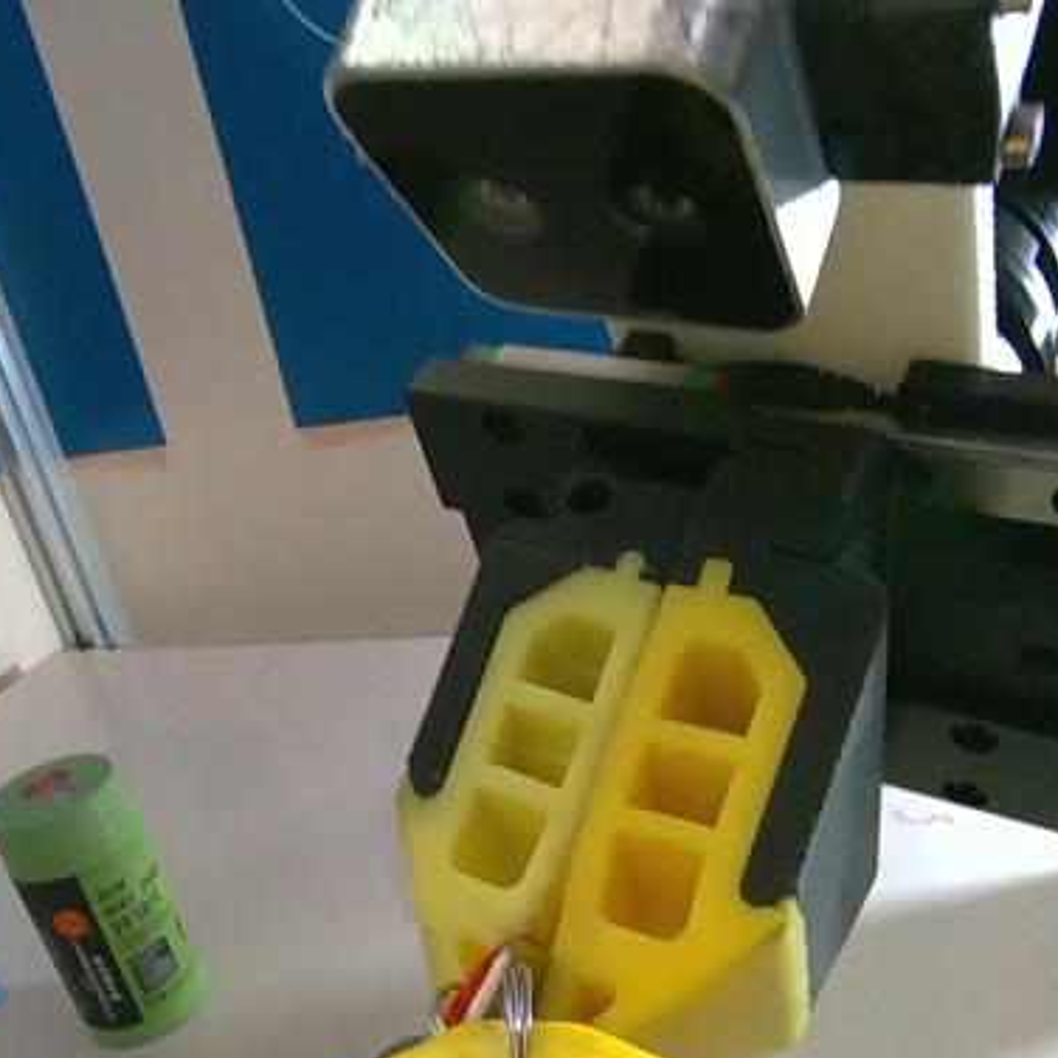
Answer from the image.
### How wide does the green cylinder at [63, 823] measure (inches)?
That'd be about 1.9 in.

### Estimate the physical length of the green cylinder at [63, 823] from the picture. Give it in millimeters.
Looks like 115 mm.

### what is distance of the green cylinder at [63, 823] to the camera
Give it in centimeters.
38.9 cm.

